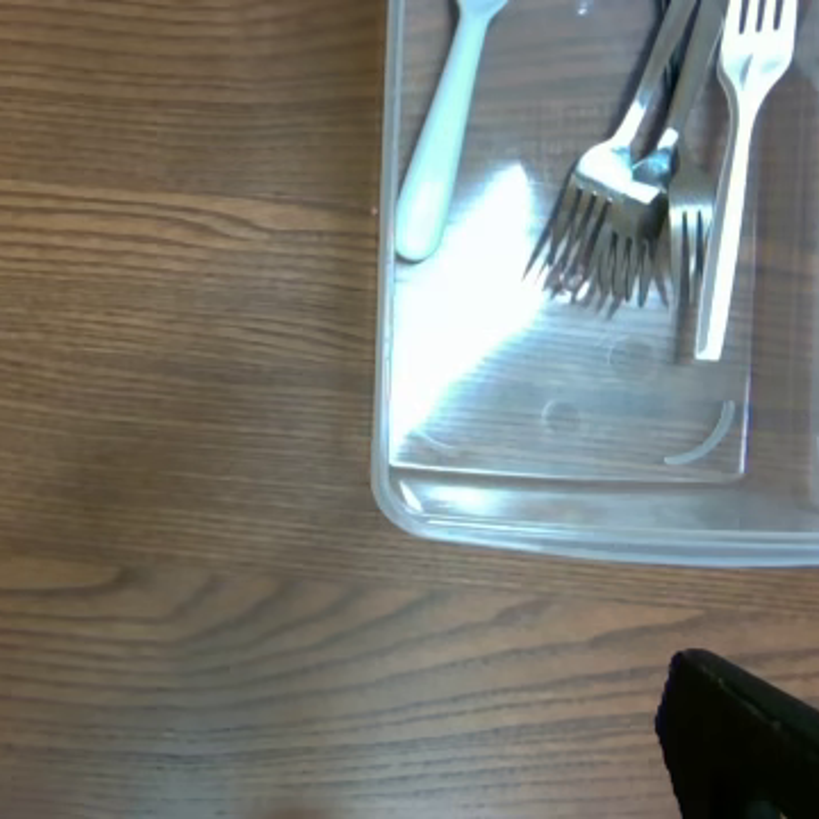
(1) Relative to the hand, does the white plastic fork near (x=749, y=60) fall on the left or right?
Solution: right
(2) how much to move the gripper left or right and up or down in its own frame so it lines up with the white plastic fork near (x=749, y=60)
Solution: right: 18.5cm, then up: 7.0cm
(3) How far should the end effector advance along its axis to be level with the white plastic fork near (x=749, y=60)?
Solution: about 26.9cm
